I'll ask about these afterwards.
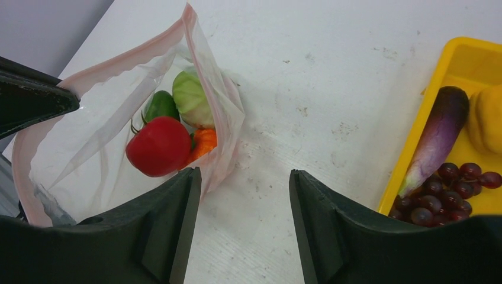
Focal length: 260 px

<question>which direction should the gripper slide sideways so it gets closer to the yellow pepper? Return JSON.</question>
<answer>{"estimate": "right"}</answer>
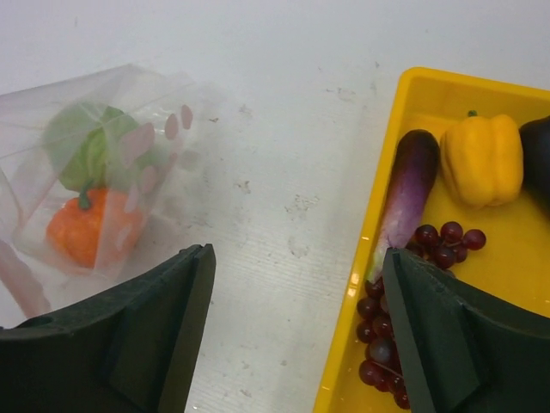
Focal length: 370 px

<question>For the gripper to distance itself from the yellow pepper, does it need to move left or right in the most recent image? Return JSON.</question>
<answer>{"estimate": "left"}</answer>
